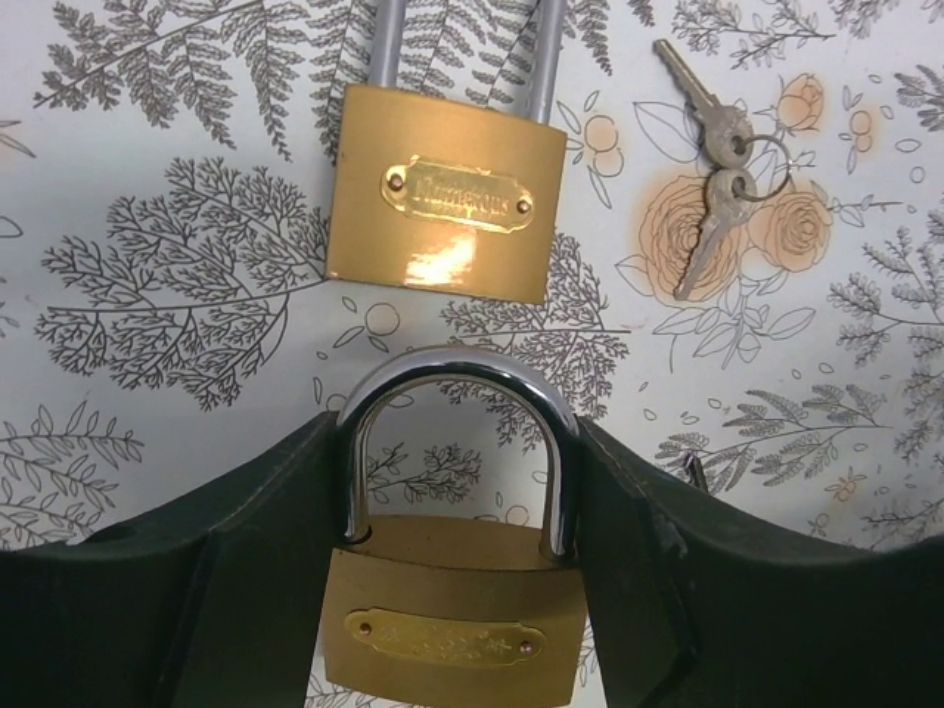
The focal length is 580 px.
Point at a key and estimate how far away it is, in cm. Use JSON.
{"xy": [729, 132], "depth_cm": 17.2}
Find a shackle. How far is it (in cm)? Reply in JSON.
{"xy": [428, 365], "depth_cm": 12.2}
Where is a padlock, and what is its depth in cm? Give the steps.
Pixel: (447, 185)
Opposite edges: (342, 128), (563, 153)
Size in the image = sqrt((563 - 342)^2 + (153 - 128)^2) = 222 px
Real size ≈ 5.5 cm
Distance from the camera = focal length * real size / size in the image = 580 * 5.5 / 222 = 14.4 cm
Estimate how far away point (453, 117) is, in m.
0.135
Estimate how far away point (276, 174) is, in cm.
14.1
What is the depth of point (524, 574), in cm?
13.5
